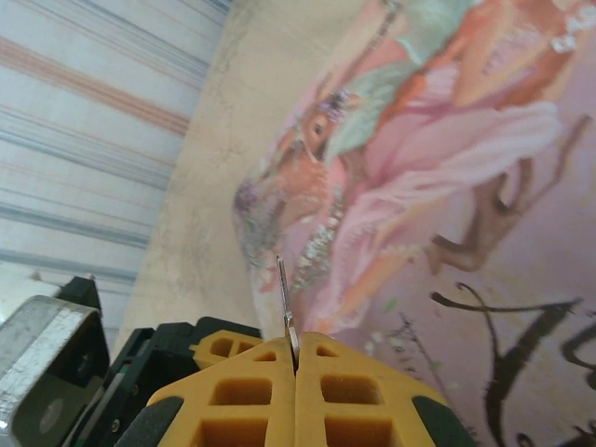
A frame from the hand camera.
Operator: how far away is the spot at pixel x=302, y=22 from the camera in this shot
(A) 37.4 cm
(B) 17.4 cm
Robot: A
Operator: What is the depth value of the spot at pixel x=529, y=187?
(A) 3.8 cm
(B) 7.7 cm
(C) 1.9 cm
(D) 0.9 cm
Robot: B
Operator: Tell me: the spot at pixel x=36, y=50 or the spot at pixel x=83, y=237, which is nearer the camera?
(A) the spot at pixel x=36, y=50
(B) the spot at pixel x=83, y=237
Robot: A
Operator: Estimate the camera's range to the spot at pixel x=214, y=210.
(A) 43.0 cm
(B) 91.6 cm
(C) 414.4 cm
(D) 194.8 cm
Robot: A
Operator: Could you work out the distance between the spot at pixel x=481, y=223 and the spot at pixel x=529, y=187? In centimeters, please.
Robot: 1.2 cm
